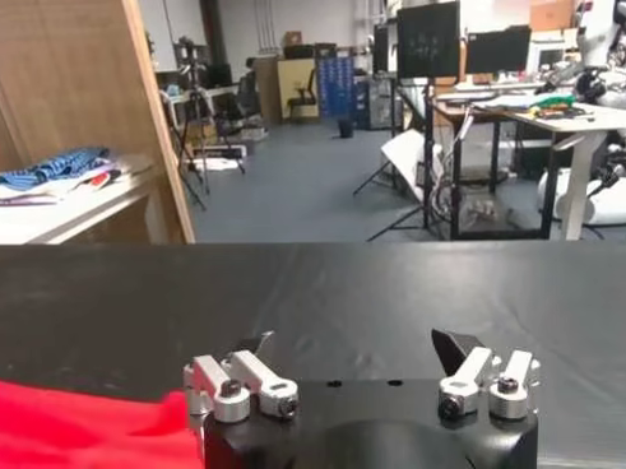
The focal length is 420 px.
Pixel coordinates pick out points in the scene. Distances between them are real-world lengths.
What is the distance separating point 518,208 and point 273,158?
116.01 inches

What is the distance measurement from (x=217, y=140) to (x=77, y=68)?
4346mm

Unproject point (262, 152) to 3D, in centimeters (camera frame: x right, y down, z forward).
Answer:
(-63.2, -103.0, 532.8)

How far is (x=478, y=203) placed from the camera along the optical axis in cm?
282.0

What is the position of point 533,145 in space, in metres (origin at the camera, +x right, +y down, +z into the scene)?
(1.873, -0.752, 3.455)

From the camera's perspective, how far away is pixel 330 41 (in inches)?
259.29

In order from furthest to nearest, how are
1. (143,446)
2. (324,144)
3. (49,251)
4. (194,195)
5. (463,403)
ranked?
(324,144) > (194,195) > (49,251) > (143,446) > (463,403)

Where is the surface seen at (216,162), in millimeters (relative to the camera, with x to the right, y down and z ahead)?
(-1086, -811, 4811)

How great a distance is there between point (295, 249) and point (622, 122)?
48.80 inches

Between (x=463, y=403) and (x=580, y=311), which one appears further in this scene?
(x=580, y=311)

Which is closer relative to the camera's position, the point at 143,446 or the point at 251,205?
the point at 143,446

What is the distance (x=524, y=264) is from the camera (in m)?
0.49

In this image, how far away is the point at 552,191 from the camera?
2048mm

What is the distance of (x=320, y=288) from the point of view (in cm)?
49.0

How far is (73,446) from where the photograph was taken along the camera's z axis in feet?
0.97

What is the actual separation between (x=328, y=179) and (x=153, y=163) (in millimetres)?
2797

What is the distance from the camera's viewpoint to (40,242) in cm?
82.8

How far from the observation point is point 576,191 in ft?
4.75

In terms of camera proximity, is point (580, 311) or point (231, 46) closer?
point (580, 311)

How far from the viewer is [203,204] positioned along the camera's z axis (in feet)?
11.91

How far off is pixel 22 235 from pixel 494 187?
3.09 m

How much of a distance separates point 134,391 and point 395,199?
299.2cm

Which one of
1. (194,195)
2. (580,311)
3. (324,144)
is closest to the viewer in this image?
(580,311)
